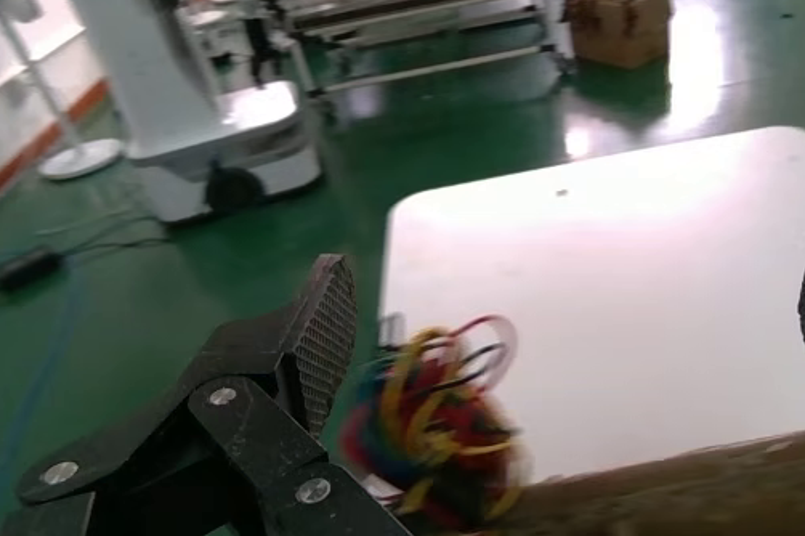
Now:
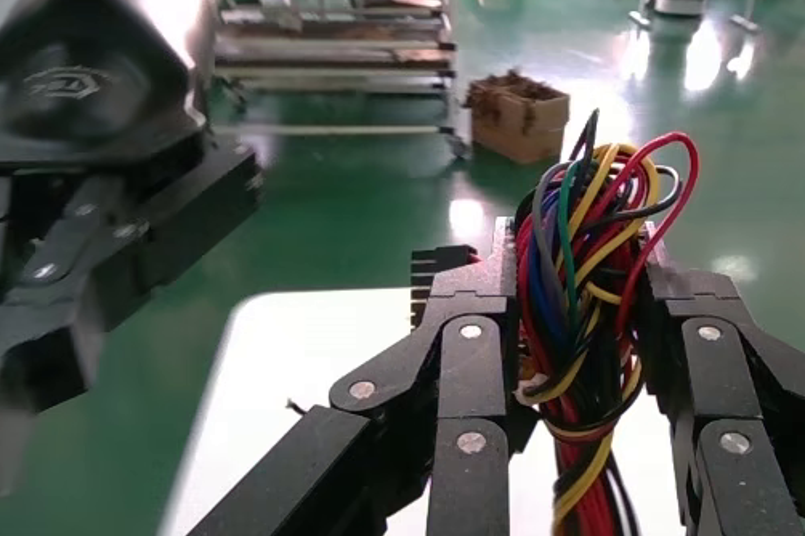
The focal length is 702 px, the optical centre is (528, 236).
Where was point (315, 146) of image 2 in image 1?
[420, 88]
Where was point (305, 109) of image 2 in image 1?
[405, 57]
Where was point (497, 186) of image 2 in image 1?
[609, 95]
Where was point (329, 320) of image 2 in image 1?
[484, 203]
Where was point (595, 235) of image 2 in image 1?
moved
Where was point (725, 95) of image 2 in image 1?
out of view
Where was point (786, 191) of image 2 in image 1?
out of view
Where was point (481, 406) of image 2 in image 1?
on the gripper
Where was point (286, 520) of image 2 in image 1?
on the gripper
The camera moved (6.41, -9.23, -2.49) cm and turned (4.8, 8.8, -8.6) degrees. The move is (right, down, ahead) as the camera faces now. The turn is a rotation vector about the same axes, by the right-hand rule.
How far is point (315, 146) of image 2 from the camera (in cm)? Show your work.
Same point in image 1: (420, 88)
Lens distortion: small
Corrected for the turn = (420, 88) rotated by (-4.8, -8.8, 8.6) degrees = (329, 122)
Parallax in y = 122 − 146 = -24 px
Pixels from centre = 122 − 236 = -114 px
Depth = (focal length × move down − pixels from centre × move ahead) ÷ parallax = (702 × (-9.23) − (-114) × (-2.49)) ÷ (-24) = (-6479.46 − 283.86) ÷ (-24) = -6763.32 ÷ (-24) = 281.8 cm
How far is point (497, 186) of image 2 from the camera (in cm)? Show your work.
Same point in image 1: (609, 95)
Lens distortion: small
Corrected for the turn = (609, 95) rotated by (-4.8, -8.8, 8.6) degrees = (516, 161)
Parallax in y = 161 − 186 = -25 px
Pixels from centre = 161 − 236 = -75 px
Depth = (focal length × move down − pixels from centre × move ahead) ÷ parallax = (702 × (-9.23) − (-75) × (-2.49)) ÷ (-25) = (-6479.46 − 186.75) ÷ (-25) = -6666.21 ÷ (-25) = 266.6 cm
